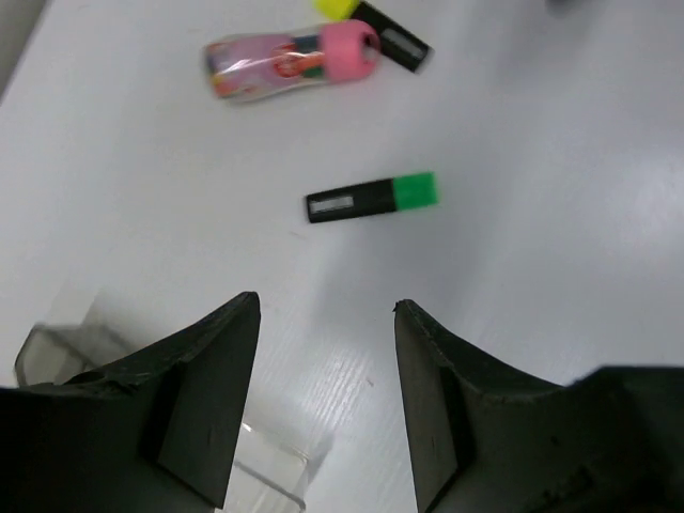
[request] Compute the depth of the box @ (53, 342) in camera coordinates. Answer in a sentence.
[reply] In camera coordinates, the box @ (53, 342) has a depth of 12.8 inches.
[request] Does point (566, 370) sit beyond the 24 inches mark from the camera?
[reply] Nope
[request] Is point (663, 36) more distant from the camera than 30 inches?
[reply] Nope
